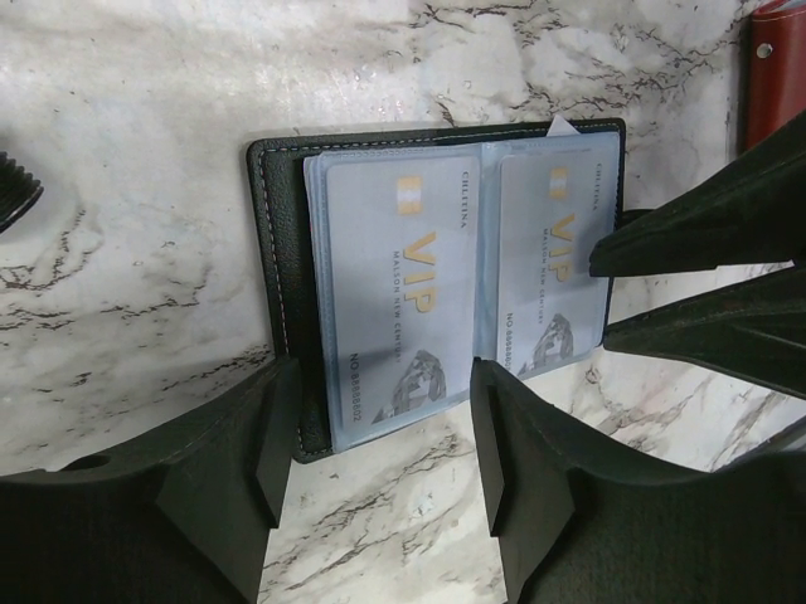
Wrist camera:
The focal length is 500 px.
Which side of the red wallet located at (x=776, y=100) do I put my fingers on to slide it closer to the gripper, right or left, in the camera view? Right
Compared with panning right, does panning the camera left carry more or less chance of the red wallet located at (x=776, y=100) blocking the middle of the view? Less
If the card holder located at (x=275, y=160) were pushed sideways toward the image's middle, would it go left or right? Right
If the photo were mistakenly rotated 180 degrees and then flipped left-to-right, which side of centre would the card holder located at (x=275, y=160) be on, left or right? Left
